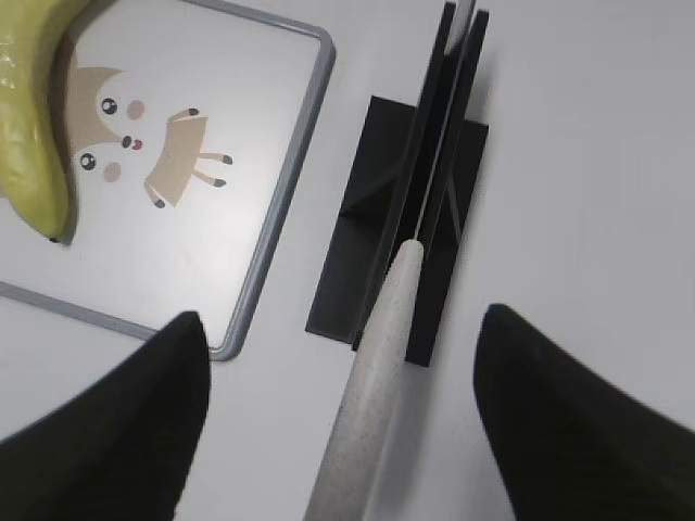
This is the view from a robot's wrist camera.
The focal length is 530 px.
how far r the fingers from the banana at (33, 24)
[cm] 32
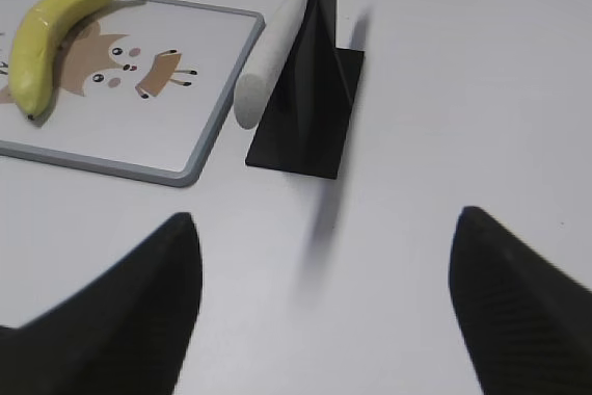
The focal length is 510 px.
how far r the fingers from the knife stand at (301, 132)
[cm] 28
